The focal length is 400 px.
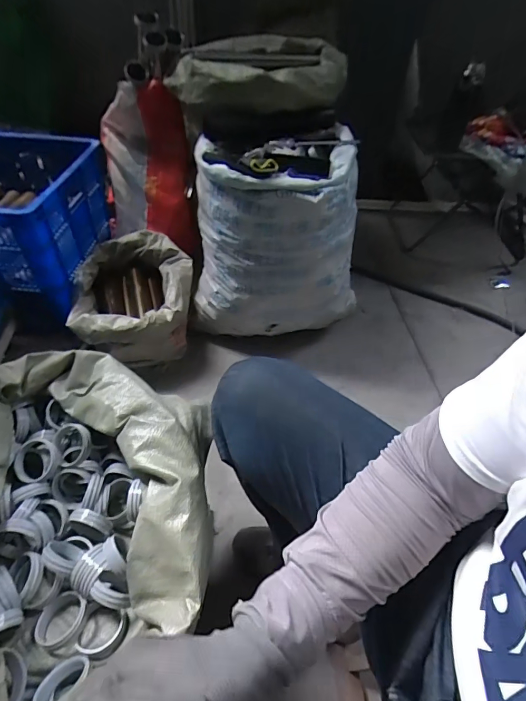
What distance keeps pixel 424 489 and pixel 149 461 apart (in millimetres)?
326

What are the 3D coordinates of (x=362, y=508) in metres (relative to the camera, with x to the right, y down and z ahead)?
(0.090, 0.143, 0.363)

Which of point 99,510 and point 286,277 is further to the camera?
point 286,277

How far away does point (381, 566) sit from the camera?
0.34m

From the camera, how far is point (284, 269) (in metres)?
0.97

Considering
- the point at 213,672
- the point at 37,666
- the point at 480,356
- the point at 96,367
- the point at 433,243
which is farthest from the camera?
the point at 433,243

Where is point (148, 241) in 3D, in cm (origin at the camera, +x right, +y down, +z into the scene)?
(-34.4, -32.6, 120.7)

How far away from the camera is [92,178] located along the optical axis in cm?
122.1

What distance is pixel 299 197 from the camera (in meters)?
0.86

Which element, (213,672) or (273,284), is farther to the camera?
(273,284)

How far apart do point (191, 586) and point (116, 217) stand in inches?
47.13

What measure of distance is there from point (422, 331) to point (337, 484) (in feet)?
3.15

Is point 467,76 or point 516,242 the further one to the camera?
point 516,242

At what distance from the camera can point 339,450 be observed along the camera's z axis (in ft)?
1.54

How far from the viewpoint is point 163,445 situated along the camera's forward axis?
524mm

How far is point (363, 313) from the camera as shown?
1285mm

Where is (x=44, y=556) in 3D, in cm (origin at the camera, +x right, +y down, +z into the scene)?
(-27.3, 25.7, 50.1)

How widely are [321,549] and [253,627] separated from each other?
3.14 inches

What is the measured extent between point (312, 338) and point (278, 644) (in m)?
0.98

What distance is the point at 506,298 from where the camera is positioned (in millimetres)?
1357

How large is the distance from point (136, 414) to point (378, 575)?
36.1 cm

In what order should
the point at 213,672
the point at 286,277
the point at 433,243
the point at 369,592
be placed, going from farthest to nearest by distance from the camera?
the point at 433,243, the point at 286,277, the point at 369,592, the point at 213,672

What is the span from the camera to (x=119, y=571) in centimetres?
51.0
